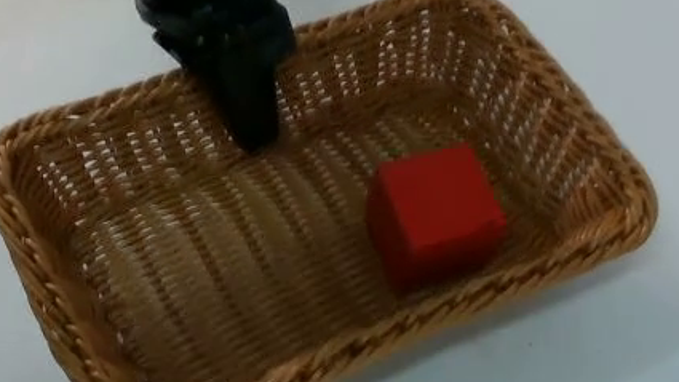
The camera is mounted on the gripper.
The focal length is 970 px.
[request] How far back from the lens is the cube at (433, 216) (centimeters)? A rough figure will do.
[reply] The cube at (433, 216) sits about 48 centimeters away.
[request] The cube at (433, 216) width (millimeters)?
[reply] I'd say 72 millimeters.
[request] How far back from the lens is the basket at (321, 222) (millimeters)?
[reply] The camera is 547 millimeters from the basket at (321, 222).
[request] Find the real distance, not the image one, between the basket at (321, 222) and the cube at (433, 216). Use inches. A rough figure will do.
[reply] I get 3 inches.
